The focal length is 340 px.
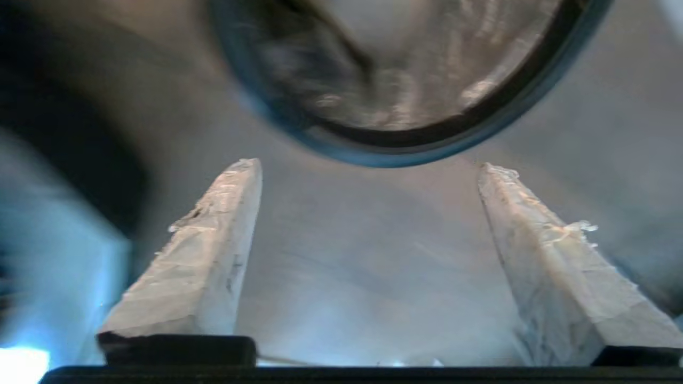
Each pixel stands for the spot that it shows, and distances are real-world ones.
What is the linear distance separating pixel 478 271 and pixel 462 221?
0.220 m

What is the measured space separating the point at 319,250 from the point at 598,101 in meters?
0.606

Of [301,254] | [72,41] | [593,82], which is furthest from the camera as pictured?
[301,254]

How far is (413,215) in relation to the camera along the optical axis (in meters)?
0.730

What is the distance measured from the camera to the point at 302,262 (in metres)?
0.803

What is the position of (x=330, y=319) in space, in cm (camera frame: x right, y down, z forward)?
(-3.6, 34.9, 96.8)

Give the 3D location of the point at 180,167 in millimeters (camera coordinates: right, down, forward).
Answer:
(-275, -47, 580)

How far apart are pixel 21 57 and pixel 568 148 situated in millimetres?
867

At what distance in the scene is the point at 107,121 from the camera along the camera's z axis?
1.683 ft

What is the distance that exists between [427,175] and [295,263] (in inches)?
14.37

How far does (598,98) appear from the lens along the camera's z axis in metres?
0.594

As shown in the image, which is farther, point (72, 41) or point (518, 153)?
point (518, 153)

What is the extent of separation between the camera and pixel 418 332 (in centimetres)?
108.4

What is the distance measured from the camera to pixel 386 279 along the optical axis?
2.874 ft

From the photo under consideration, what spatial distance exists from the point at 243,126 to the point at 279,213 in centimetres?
20.6

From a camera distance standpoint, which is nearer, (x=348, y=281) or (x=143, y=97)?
(x=143, y=97)

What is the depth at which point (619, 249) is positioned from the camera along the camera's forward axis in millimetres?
921

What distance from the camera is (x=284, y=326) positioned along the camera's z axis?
963 mm

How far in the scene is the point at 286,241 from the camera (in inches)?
29.56

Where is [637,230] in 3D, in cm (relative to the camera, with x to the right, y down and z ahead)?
(75.0, 9.1, 87.1)

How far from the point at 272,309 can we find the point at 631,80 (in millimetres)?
901

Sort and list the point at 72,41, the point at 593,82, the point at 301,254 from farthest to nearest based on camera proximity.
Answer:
1. the point at 301,254
2. the point at 593,82
3. the point at 72,41

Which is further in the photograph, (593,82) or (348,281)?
(348,281)
